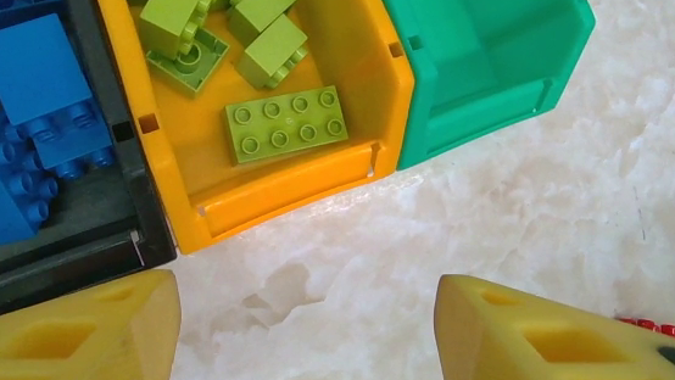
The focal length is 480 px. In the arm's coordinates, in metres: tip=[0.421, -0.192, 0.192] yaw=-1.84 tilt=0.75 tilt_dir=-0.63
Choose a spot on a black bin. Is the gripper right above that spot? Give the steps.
Black bin: pixel (106, 246)
Spot straight below the gripper: (204, 259)
Gap right in the picture ≈ -0.047 m
Gap up in the picture ≈ 0.008 m
Picture right, in the arm's axes = (cos(yaw), sin(yaw)) = (cos(-1.84), sin(-1.84)) = (-0.266, -0.964)
Picture up, in the arm's axes = (-sin(yaw), cos(yaw)) = (0.964, -0.266)
Move = gap right × picture right + gap up × picture up = -0.047 × (-0.266, -0.964) + 0.008 × (0.964, -0.266) = (0.020, 0.043) m
Goal = tip + move = (0.421, -0.192) + (0.020, 0.043) = (0.441, -0.149) m
Distance to move = √(0.020² + 0.043²) = 0.047 m
Lined up (within 0.02 m)? 0.047 ≥ 0.02, so no
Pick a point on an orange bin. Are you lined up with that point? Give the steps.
Orange bin: pixel (288, 179)
Spot straight below the gripper: (204, 259)
Gap right in the picture ≈ 0.033 m
Gap up in the picture ≈ 0.039 m
Picture right, in the arm's axes = (cos(yaw), sin(yaw)) = (cos(-1.84), sin(-1.84)) = (-0.266, -0.964)
Picture up, in the arm's axes = (-sin(yaw), cos(yaw)) = (0.964, -0.266)
Move = gap right × picture right + gap up × picture up = 0.033 × (-0.266, -0.964) + 0.039 × (0.964, -0.266) = (0.029, -0.042) m
Goal = tip + move = (0.421, -0.192) + (0.029, -0.042) = (0.450, -0.234) m
Distance to move = √(0.029² + (-0.042)²) = 0.051 m
Lined up (within 0.02 m)? 0.051 ≥ 0.02, so no
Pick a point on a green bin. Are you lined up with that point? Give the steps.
Green bin: pixel (495, 100)
Spot straight below the gripper: (204, 259)
Gap right in the picture ≈ 0.153 m
Gap up in the picture ≈ 0.088 m
Picture right, in the arm's axes = (cos(yaw), sin(yaw)) = (cos(-1.84), sin(-1.84)) = (-0.266, -0.964)
Picture up, in the arm's axes = (-sin(yaw), cos(yaw)) = (0.964, -0.266)
Move = gap right × picture right + gap up × picture up = 0.153 × (-0.266, -0.964) + 0.088 × (0.964, -0.266) = (0.044, -0.171) m
Goal = tip + move = (0.421, -0.192) + (0.044, -0.171) = (0.465, -0.363) m
Distance to move = √(0.044² + (-0.171)²) = 0.177 m
Lined up (within 0.02 m)? 0.177 ≥ 0.02, so no
